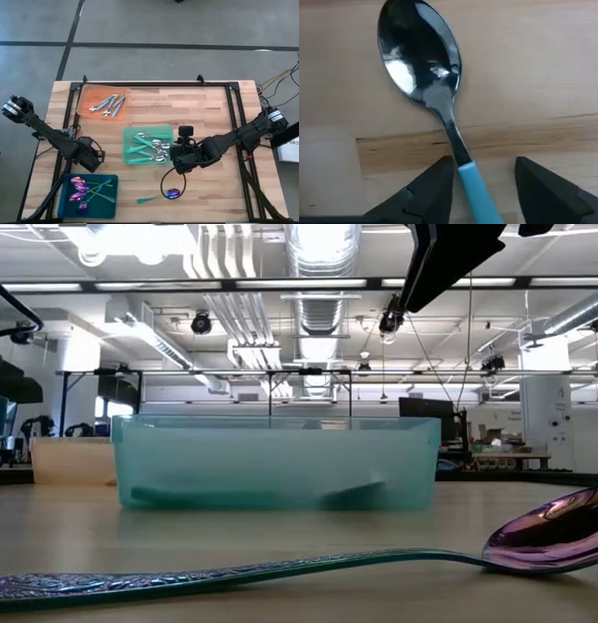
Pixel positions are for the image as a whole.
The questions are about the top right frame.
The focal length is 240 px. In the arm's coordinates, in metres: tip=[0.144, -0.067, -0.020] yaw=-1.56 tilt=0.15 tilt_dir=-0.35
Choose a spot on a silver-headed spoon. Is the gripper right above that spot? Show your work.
Silver-headed spoon: pixel (421, 59)
Going straight down, the gripper lands at: (484, 166)
Gap right in the image ≈ -0.026 m
Gap up in the image ≈ 0.047 m
Image right, in the arm's axes = (cos(yaw), sin(yaw)) = (cos(-1.56), sin(-1.56)) = (0.011, -1.000)
Image up, in the arm's axes = (-sin(yaw), cos(yaw)) = (1.000, 0.011)
Move = gap right · image right + gap up · image up = -0.026 · (0.011, -1.000) + 0.047 · (1.000, 0.011) = (0.047, 0.027) m
New position = tip + move = (0.144, -0.067) + (0.047, 0.027) = (0.191, -0.040) m
Length of the move = √(0.047² + 0.027²) = 0.054 m
Lined up (within 0.02 m)? 0.054 ≥ 0.02, so no
